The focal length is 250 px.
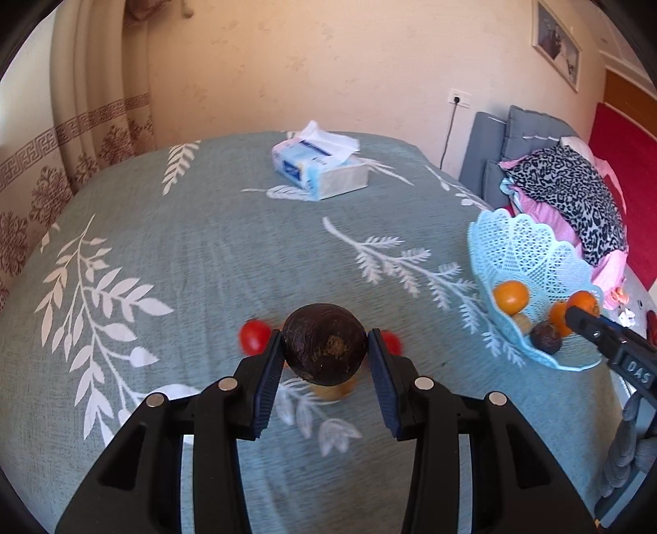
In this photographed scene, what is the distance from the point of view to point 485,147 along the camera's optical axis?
116.6cm

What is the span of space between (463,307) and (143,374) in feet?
0.951

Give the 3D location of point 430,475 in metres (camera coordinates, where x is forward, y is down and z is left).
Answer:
(0.041, 0.048, -0.025)

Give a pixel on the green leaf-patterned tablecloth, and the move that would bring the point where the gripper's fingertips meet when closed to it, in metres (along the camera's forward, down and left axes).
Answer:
[205,255], offset (0.108, -0.051, 0.122)

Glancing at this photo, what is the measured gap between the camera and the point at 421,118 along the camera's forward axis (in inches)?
42.68

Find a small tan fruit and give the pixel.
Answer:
(333, 390)

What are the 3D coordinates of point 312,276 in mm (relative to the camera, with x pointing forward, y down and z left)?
(233, 4, 12)

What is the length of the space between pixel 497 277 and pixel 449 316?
0.100 m

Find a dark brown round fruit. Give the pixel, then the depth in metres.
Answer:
(325, 343), 0.106 metres

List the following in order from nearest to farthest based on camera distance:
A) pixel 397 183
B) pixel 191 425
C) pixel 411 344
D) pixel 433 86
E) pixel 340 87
pixel 191 425, pixel 411 344, pixel 397 183, pixel 340 87, pixel 433 86

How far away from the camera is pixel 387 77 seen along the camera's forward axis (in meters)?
0.896

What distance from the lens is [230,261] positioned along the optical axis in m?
0.237

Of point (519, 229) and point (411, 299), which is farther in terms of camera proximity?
point (519, 229)

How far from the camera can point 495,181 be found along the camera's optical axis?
45.67 inches

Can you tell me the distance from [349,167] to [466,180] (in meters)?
1.422

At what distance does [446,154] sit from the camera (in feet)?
4.187

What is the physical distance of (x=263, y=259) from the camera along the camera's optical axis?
24.3cm

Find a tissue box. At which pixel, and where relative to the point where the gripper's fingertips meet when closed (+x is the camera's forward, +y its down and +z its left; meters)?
(320,169), offset (0.166, -0.162, 0.006)

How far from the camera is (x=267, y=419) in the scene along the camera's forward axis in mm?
77

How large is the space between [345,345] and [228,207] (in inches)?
10.09

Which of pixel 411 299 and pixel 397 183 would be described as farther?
pixel 397 183
